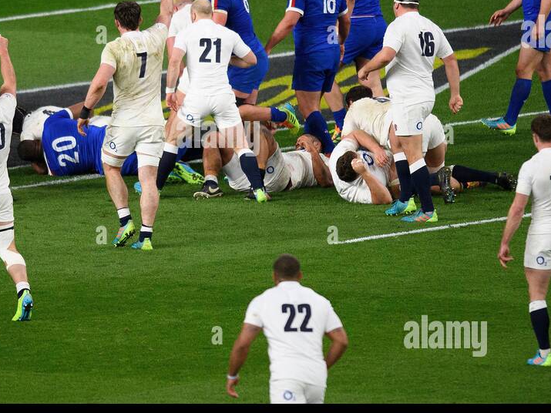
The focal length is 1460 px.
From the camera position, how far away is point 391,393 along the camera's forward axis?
917 cm

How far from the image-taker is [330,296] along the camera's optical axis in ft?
37.6

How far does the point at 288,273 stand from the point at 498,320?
11.0 ft

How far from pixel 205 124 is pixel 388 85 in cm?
249

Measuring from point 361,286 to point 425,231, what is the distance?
2009mm

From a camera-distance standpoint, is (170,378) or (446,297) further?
(446,297)

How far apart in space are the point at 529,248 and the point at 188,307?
2.89 m

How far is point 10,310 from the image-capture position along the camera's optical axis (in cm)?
1133

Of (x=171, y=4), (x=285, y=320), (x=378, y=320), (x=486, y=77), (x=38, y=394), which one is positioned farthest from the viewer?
(x=486, y=77)

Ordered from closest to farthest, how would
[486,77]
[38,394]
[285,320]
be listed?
[285,320] < [38,394] < [486,77]

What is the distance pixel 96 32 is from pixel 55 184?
8.34 m

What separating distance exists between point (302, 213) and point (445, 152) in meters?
2.38

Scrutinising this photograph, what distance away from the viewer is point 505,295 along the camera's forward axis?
451 inches

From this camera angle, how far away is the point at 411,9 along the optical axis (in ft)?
45.1

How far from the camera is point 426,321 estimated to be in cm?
1074

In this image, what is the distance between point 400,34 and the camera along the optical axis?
44.5 feet

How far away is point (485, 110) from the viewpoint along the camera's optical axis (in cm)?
1952

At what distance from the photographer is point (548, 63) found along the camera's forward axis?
17.3m

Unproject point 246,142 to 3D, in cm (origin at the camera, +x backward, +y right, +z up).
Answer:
(-1454, -29, 64)

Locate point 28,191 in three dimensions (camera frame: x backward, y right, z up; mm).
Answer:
(-16341, -2782, 168)

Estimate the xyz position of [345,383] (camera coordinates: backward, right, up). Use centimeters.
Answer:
(-940, 45, -113)
